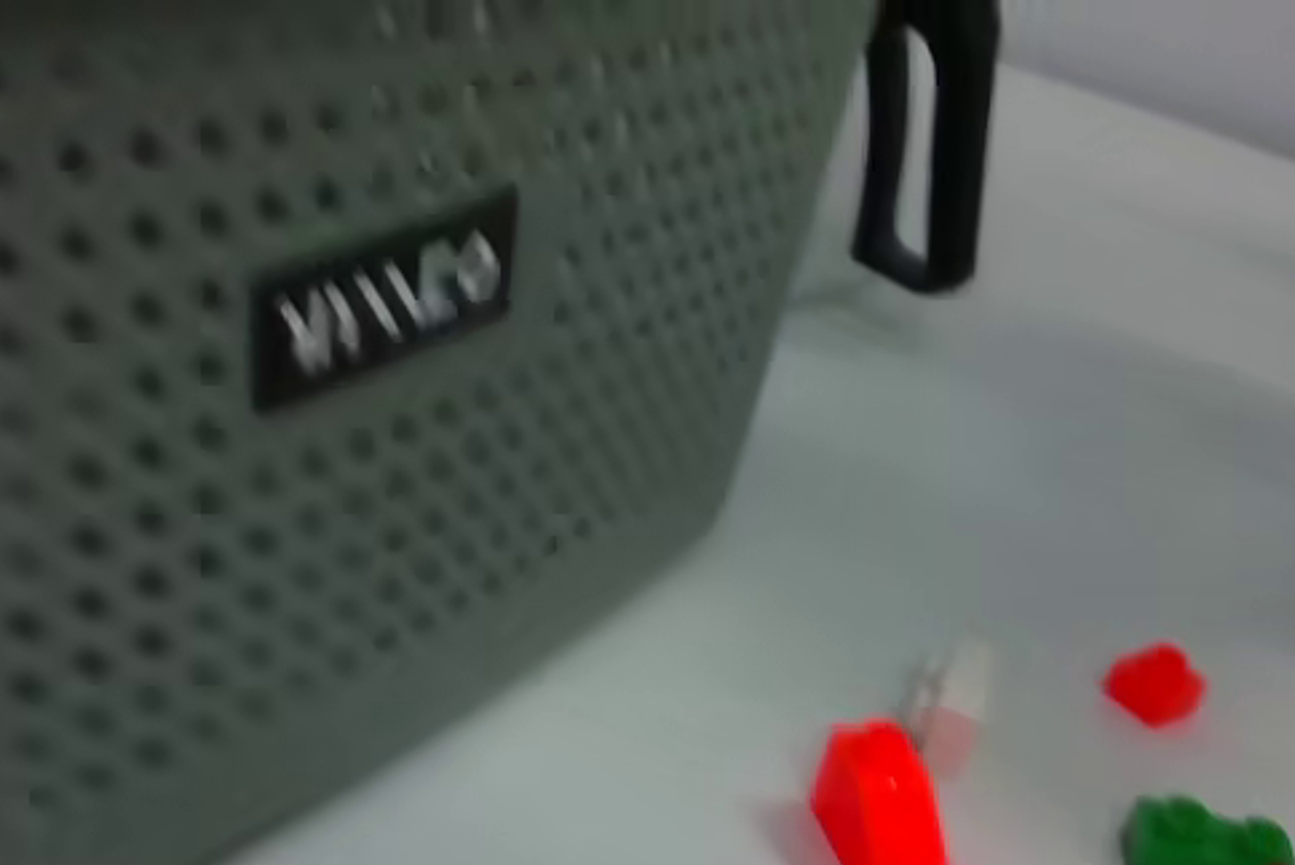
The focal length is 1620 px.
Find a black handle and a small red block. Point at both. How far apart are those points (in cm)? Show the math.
Black handle: pixel (961, 65), depth: about 48.8 cm
Small red block: pixel (1151, 684), depth: about 38.3 cm
Offset across the image: about 18.3 cm
Depth offset = 48.8 - 38.3 = 10.5 cm
Straight-line distance = sqrt(offset across the image^2 + depth offset^2) = sqrt(18.3^2 + 10.5^2) = 21.1 cm
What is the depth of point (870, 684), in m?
0.378
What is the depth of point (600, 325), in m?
0.302
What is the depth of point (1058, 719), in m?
0.380
